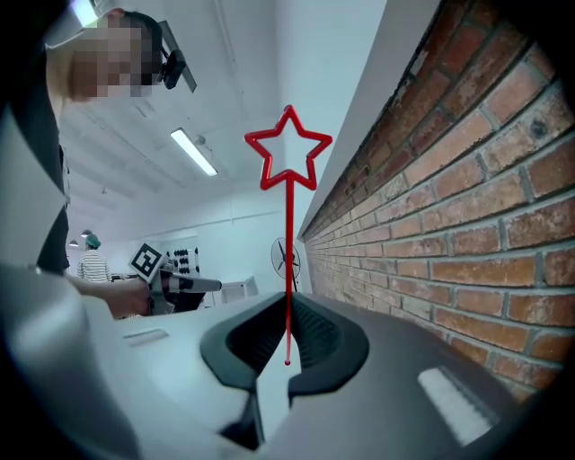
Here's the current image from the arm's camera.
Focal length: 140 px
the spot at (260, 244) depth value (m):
3.1
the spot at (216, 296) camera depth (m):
2.8
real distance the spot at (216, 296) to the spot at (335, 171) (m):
3.5
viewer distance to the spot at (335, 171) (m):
0.5
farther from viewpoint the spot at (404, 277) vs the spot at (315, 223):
spot at (315, 223)
